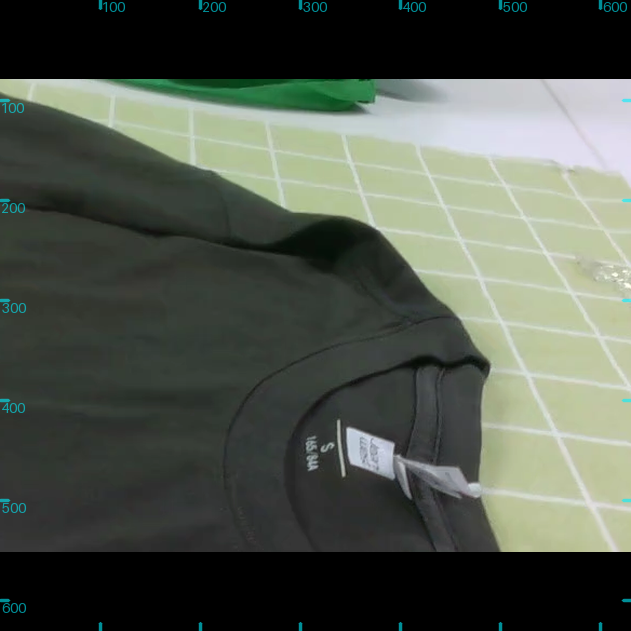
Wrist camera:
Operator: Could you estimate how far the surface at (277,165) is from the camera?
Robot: 57.0 cm
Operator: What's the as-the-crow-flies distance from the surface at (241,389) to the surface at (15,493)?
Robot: 10.6 cm
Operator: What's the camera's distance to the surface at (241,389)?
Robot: 38.5 cm
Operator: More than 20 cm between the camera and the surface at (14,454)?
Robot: yes
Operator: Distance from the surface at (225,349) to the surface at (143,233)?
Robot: 9.6 cm
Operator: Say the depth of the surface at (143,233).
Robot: 47.1 cm
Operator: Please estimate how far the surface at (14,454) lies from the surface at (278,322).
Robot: 14.6 cm
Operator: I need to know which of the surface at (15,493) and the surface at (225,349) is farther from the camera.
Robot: the surface at (225,349)
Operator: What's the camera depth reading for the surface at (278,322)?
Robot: 43.3 cm
